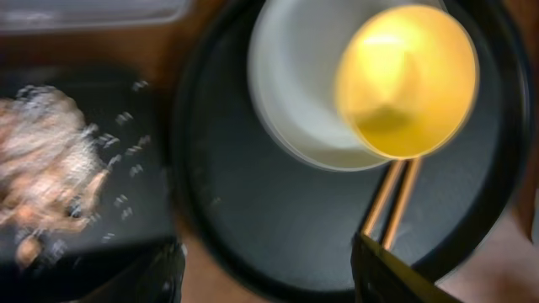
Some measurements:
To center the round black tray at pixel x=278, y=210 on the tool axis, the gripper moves 9 mm right and 103 mm down.
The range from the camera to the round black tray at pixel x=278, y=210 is 277 mm.
